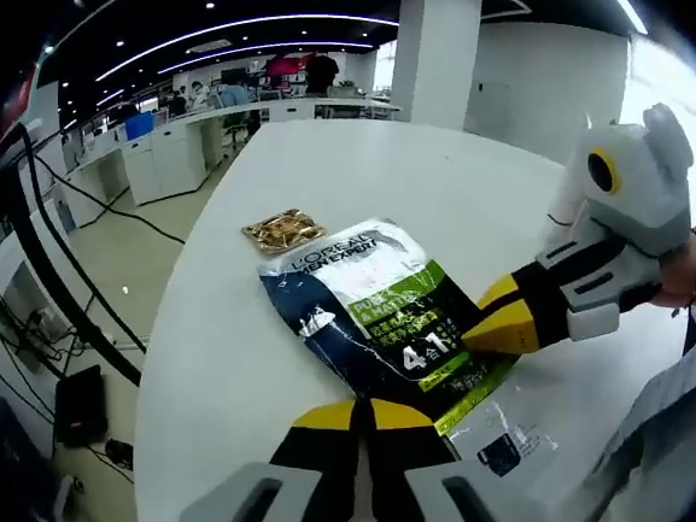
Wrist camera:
As far as I can tell, the spot at 150,383 is 105 mm from the camera.
The spot at 209,345 is at a depth of 133 mm.
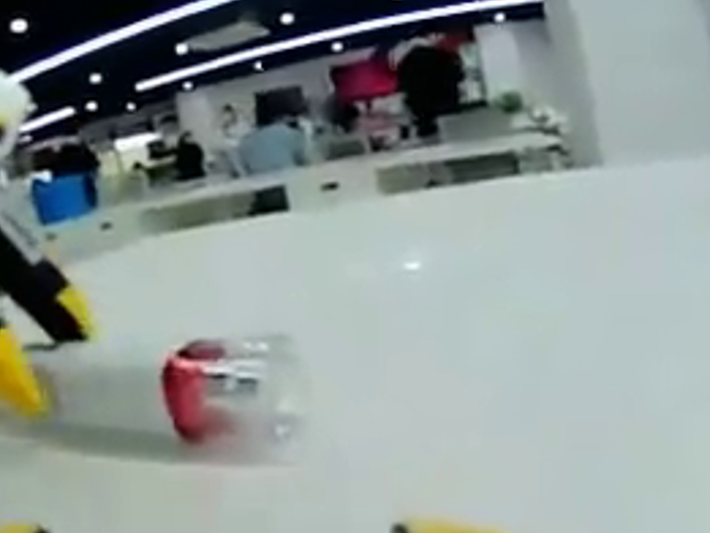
As far as I can tell, the spot at 129,218 is 2701 mm from the camera.
The spot at 161,436 is at a depth of 219 mm.
